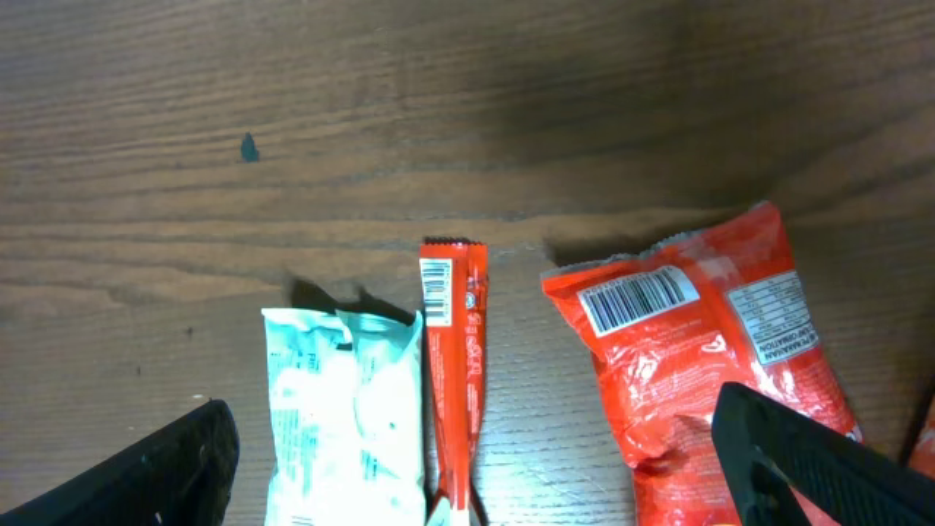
I'm aiming for the pale green packet at pixel 342,355: left or right from here?
A) right
B) left
-> B) left
Does the red packet at pixel 453,260 lie closer than 10 inches to the tips of the claw?
A) No
B) Yes
-> B) Yes
How far does the TCP still need to travel forward to reach the level of the pale green packet at pixel 342,355?
A) 17 inches
B) 11 inches
C) 4 inches
D) 7 inches
-> C) 4 inches
